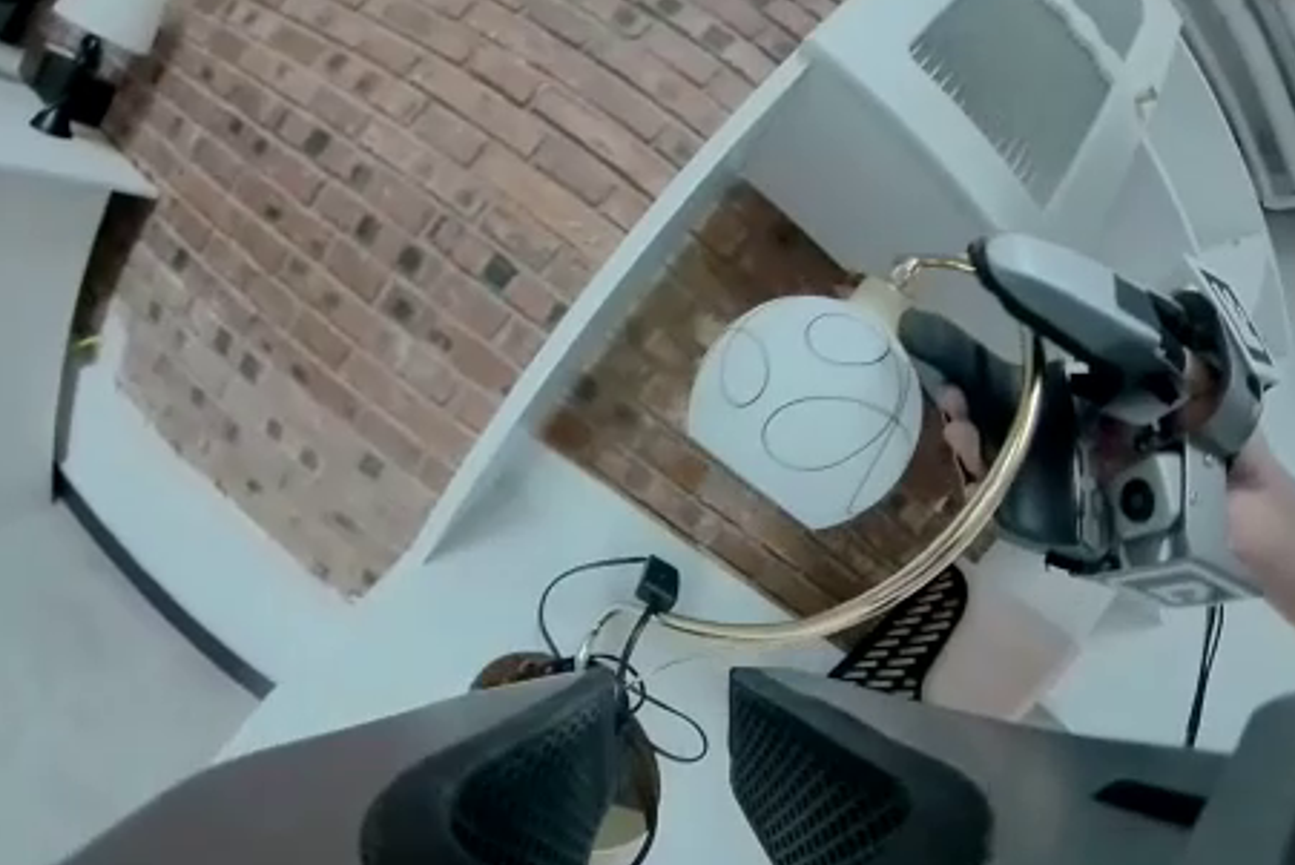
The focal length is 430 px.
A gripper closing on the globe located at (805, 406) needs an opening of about 0.114 m.
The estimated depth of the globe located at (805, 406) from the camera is 0.197 m.
